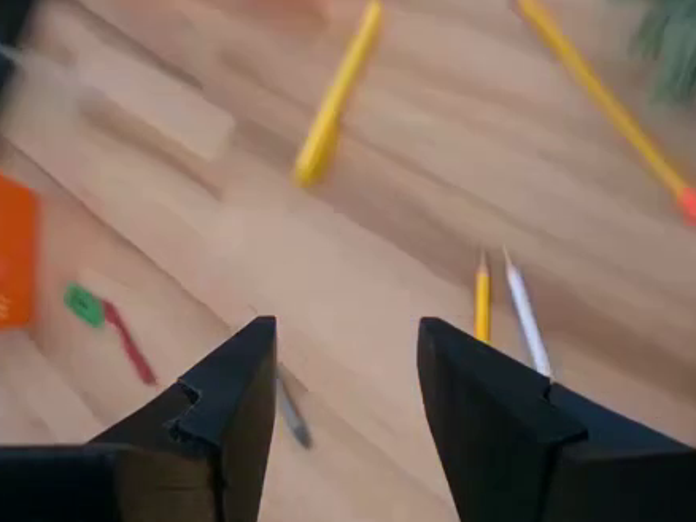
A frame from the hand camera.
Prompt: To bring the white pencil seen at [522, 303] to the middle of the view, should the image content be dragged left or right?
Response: left

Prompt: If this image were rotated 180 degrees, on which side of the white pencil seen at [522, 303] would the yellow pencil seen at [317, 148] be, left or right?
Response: right

